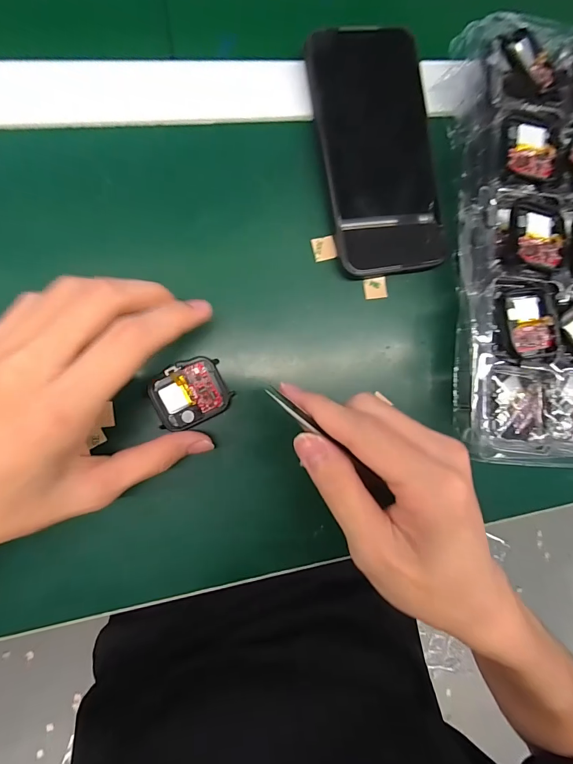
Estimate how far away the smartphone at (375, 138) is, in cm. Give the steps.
Edge pixels: (356, 28), (394, 273)
Real span across the line of sight ≈ 16.7 cm
Span in the image = √((394 - 356)² + (273 - 28)²) = 248 px
Focal length ≈ 370 px
Distance = focal length · real span / span in the image = 370 · 16.7 / 248 = 24.9 cm
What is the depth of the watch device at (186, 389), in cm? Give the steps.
Edge pixels: (160, 427), (233, 392)
Real span across the line of sight ≈ 5.1 cm
Span in the image = √((233 - 160)² + (427 - 392)²) = 81 px
Distance = focal length · real span / span in the image = 370 · 5.1 / 81 = 23.3 cm
